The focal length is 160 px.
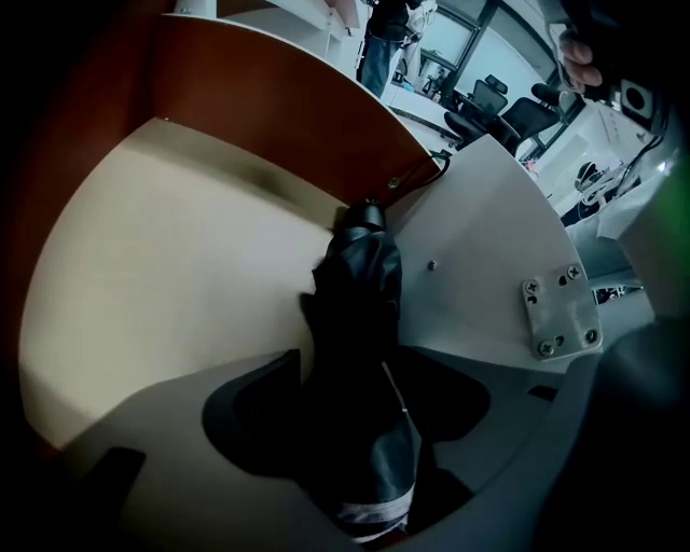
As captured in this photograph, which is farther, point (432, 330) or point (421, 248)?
point (421, 248)

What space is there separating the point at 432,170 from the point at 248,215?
171mm

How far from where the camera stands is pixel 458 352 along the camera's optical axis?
0.270 ft

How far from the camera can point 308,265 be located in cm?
14.0

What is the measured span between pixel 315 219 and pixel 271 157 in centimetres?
7.9

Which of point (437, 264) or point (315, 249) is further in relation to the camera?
point (315, 249)

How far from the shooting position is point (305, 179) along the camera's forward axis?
0.157 metres

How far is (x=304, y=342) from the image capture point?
0.395ft

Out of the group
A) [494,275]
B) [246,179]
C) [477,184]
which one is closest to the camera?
[494,275]

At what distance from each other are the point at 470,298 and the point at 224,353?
0.539ft

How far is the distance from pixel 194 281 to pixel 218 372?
0.063 meters

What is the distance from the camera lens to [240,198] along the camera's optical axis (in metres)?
0.118

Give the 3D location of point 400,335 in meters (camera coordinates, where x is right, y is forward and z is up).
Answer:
(0.042, 0.117, -0.048)

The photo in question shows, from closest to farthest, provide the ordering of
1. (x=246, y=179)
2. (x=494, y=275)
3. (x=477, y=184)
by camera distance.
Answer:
(x=494, y=275), (x=477, y=184), (x=246, y=179)

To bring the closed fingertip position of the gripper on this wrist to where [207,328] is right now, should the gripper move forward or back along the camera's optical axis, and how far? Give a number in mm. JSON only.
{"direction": "back", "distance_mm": 25}

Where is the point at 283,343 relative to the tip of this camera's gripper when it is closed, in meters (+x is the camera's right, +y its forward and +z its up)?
(-0.054, 0.002, 0.002)

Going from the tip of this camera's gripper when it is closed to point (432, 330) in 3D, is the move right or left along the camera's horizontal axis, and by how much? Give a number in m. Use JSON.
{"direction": "right", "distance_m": 0.052}

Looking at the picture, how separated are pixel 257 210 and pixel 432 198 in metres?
0.159

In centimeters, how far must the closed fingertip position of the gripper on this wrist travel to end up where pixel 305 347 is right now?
4.1

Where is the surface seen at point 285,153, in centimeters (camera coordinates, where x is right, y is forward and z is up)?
(-5.8, 13.1, 11.6)

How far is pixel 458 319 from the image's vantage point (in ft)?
0.295

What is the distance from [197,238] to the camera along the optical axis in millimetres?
93

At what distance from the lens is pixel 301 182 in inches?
6.14

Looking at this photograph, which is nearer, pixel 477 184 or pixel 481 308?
pixel 481 308

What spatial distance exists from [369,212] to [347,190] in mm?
55

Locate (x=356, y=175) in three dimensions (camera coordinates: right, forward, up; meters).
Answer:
(0.011, 0.147, 0.098)

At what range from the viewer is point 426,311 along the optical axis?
0.357ft
